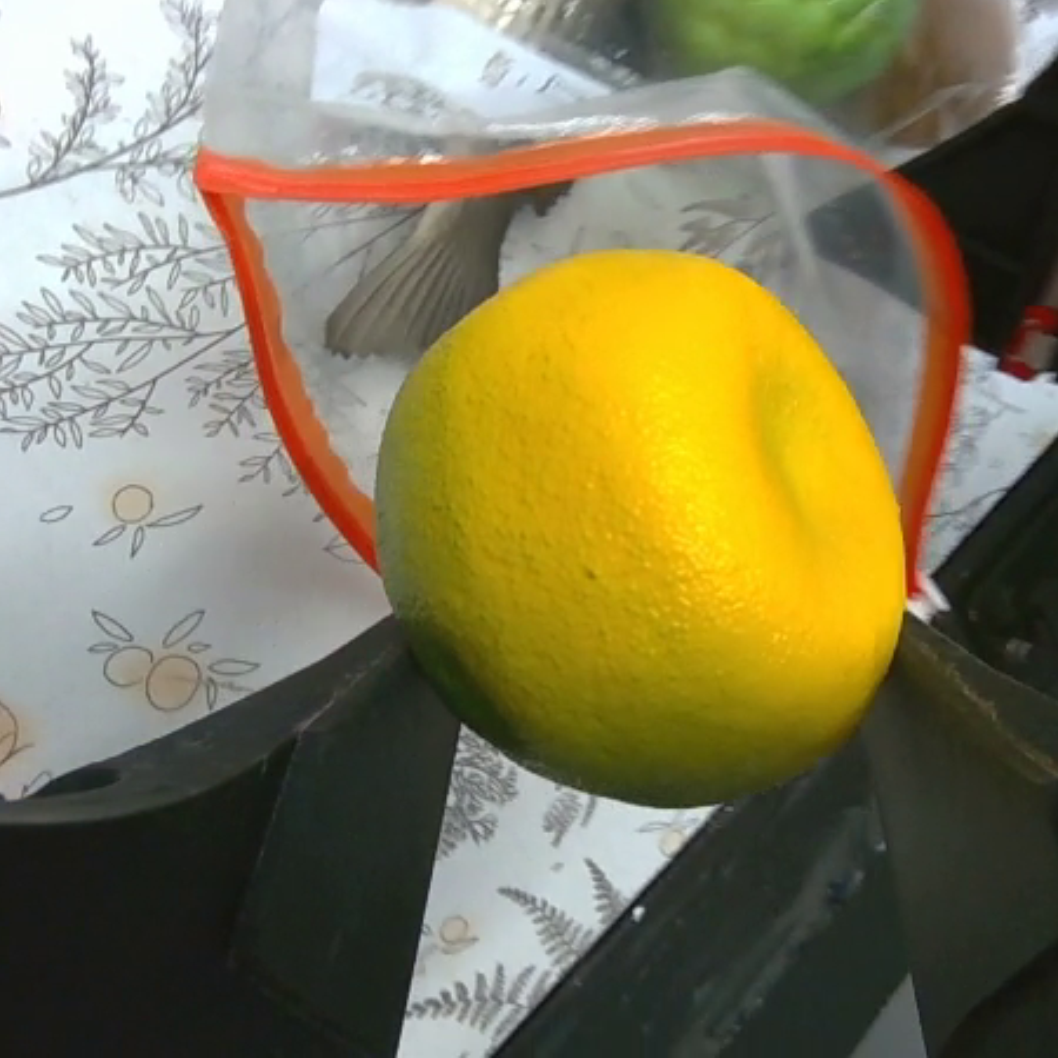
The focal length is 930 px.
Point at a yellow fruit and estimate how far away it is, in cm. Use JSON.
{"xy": [643, 518], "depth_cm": 9.8}
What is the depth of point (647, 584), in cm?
9.8
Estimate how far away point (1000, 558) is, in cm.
37.8
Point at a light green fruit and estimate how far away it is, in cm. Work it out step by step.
Position in the image: (809, 10)
Edges: (654, 16), (915, 16)
Size in the image = 915 - 654 = 261 px
Actual size ~ 7.2 cm
Depth = focal length * actual size / size in the image = 930 * 7.2 / 261 = 25.7 cm
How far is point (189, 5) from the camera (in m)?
0.208
